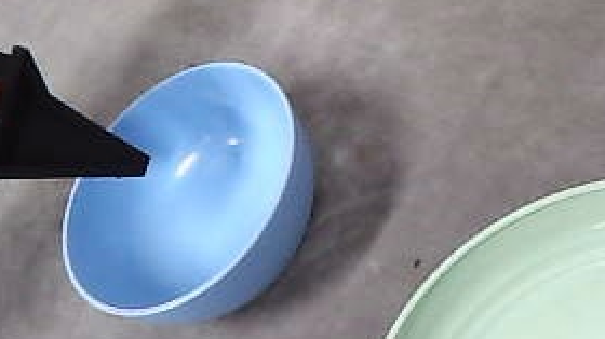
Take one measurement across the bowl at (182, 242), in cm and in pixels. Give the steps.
True size ~ 12.9 cm
Edge pixels: (121, 315), (272, 81)
Size in the image = sqrt((272 - 121)**2 + (315 - 81)**2) = 278 px
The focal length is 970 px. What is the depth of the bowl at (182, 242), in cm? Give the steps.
Depth = focal length * true size / size in the image = 970 * 12.9 / 278 = 45.0 cm
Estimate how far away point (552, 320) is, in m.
0.372
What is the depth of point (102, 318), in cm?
51.9
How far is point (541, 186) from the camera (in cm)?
40.9
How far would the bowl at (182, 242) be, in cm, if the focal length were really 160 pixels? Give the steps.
Depth = focal length * true size / size in the image = 160 * 12.9 / 278 = 7.4 cm
